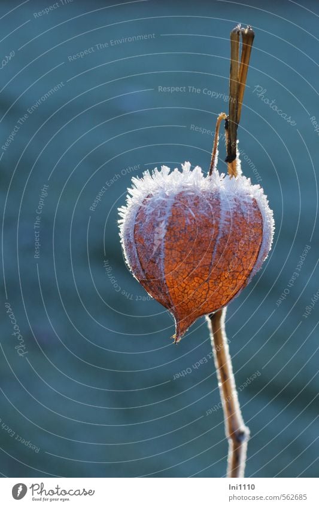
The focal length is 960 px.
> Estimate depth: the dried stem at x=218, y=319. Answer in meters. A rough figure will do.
0.31 m
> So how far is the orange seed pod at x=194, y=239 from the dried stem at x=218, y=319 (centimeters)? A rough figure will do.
4 cm
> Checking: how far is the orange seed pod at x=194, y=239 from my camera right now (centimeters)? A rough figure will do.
28 cm
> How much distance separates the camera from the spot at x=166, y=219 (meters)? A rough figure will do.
0.27 m
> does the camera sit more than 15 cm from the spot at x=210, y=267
yes
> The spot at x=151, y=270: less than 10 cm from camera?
no
